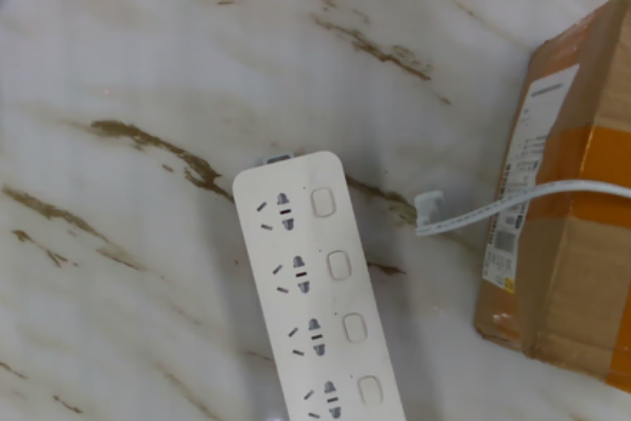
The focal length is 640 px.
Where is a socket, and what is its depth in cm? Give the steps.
Pixel: (308, 262)
Endpoints: (265, 318), (372, 291)
Span in the image = √((372 - 265)² + (318 - 291)²) = 110 px
Real span ≈ 7.3 cm
Distance = focal length · real span / span in the image = 640 · 7.3 / 110 = 42.5 cm
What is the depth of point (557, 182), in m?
0.31
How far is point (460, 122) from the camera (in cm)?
45.4
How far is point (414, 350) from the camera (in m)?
0.46
